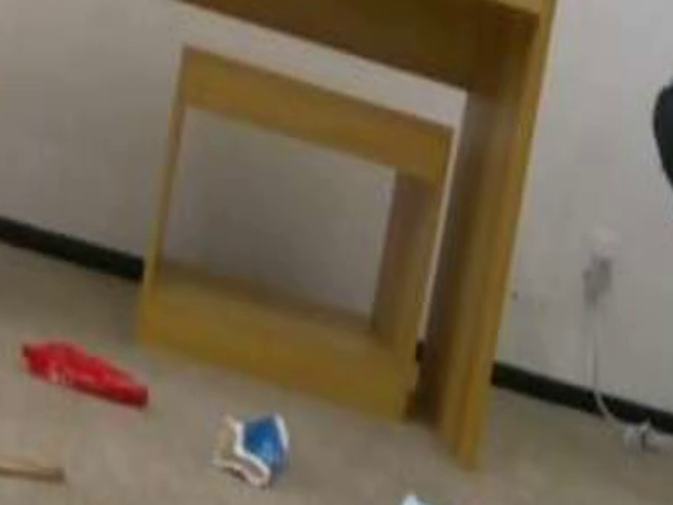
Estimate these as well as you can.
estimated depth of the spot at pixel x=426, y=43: 1904 mm
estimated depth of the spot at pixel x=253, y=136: 2150 mm
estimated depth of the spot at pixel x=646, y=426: 2258 mm
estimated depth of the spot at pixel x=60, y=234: 2093 mm
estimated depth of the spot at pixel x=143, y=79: 2101 mm
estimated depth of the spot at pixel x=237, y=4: 1837 mm
